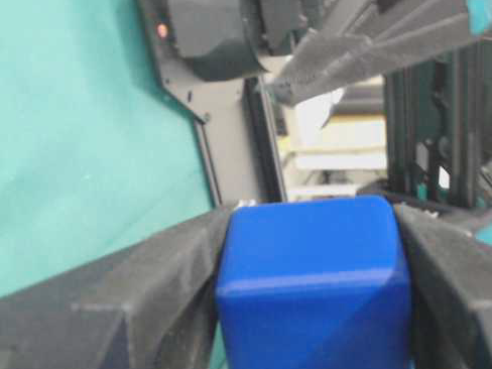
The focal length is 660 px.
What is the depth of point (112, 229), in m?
0.54
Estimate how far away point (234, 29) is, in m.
0.57
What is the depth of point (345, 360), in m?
0.14
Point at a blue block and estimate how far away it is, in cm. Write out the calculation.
Location: (314, 302)
Endpoints: (218, 310), (410, 305)
Apparent size = √((410 − 218)² + (310 − 305)²) = 192 px
Physical size ≈ 3.9 cm
Distance = focal length × physical size ÷ apparent size = 660 × 3.9 ÷ 192 = 13.4 cm
